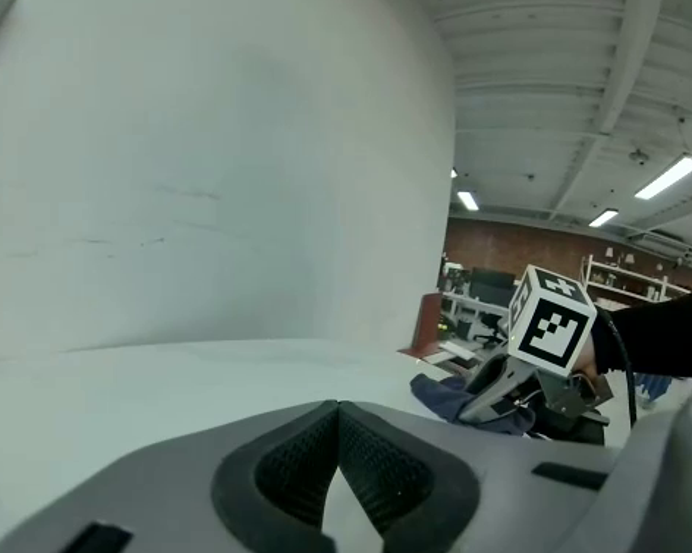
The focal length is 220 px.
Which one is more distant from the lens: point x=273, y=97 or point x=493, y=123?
point x=493, y=123
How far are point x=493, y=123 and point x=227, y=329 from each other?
approximately 298.5 cm
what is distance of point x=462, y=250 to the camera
approximately 483.6 cm
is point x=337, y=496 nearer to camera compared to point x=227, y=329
yes
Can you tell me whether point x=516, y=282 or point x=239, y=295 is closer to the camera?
point x=239, y=295
